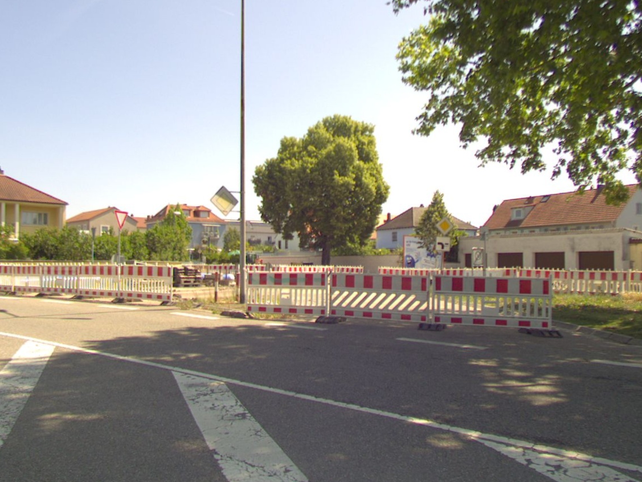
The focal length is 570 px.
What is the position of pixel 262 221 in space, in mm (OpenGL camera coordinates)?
(-5111, 1691, -49355)

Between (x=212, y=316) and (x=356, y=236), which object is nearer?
(x=212, y=316)

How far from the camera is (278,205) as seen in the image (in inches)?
1742

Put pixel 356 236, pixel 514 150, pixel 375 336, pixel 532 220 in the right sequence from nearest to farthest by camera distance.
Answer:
1. pixel 375 336
2. pixel 514 150
3. pixel 356 236
4. pixel 532 220

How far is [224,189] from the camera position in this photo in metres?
14.8

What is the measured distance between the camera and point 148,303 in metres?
16.4

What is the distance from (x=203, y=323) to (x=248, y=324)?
94 cm

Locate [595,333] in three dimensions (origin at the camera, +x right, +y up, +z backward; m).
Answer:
(5.25, -1.72, -11.34)

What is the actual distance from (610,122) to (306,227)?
1204 inches

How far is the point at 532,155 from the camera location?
53.9 ft

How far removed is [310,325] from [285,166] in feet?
109

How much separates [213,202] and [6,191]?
154ft

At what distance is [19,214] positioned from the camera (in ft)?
175

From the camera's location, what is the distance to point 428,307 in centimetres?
1757

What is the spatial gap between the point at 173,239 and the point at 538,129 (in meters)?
27.0

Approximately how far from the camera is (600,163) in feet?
58.4

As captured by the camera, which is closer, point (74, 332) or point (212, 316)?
point (74, 332)

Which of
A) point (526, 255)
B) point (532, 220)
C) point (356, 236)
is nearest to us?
point (526, 255)

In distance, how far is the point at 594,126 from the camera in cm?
1600

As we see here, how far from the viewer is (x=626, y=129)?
17.1 m

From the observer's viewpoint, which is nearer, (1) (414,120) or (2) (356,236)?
(1) (414,120)

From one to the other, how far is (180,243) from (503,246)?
902 inches

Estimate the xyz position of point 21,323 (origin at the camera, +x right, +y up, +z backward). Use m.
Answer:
(-6.25, -1.67, -11.44)
